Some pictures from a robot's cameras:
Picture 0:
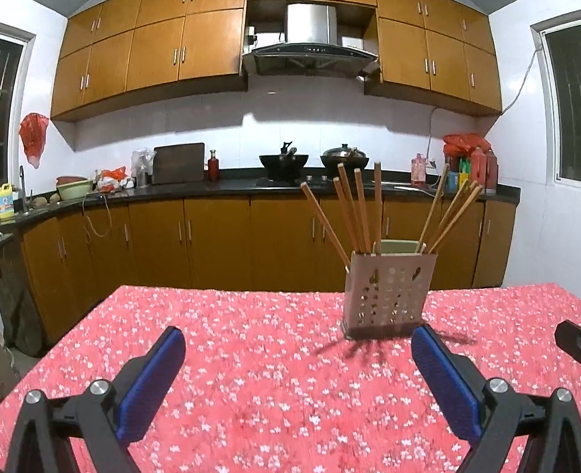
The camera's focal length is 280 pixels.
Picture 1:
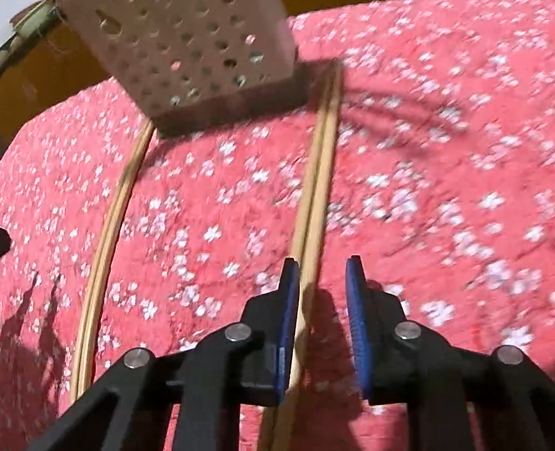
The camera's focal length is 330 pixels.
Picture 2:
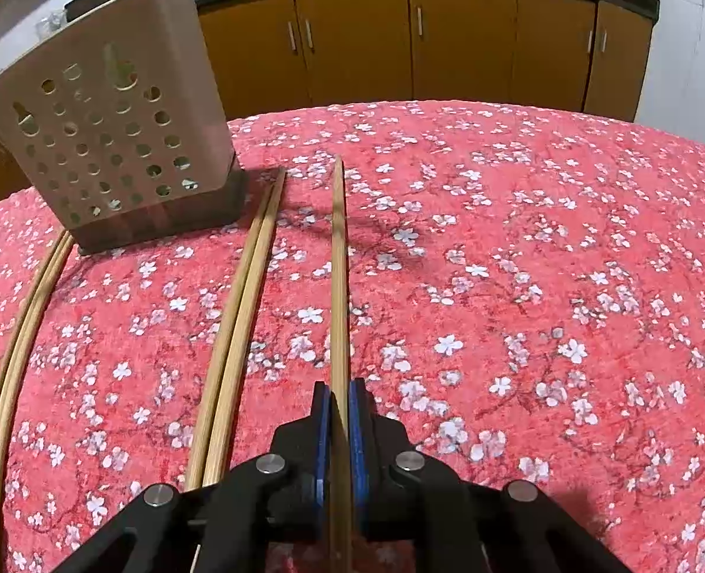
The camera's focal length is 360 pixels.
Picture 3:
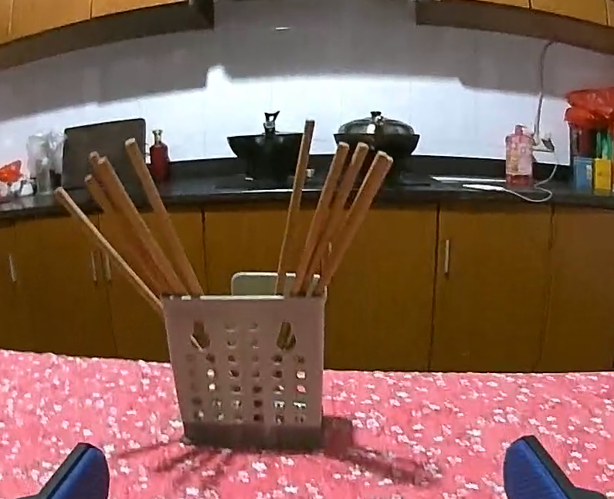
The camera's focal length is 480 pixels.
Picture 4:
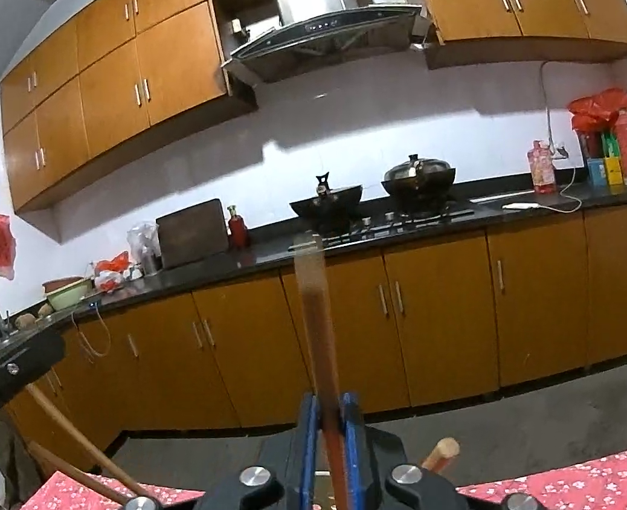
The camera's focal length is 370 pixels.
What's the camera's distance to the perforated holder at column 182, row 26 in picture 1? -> 17 centimeters
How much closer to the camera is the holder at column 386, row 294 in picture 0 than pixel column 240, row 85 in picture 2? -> 74 centimeters
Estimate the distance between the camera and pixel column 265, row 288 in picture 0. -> 162 centimeters
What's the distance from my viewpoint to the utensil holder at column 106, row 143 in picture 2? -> 15 centimeters
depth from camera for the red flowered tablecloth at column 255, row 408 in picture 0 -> 27 centimeters
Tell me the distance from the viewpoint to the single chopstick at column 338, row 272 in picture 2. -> 17 centimeters
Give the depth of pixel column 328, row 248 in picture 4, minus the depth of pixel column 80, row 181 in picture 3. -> -69 centimeters
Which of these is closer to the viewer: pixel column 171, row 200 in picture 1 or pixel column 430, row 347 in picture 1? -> pixel column 430, row 347 in picture 1
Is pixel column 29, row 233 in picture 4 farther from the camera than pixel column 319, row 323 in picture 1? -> yes
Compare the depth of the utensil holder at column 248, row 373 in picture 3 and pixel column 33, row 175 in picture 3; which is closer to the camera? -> the utensil holder at column 248, row 373 in picture 3
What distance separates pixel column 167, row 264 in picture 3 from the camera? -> 36 centimeters
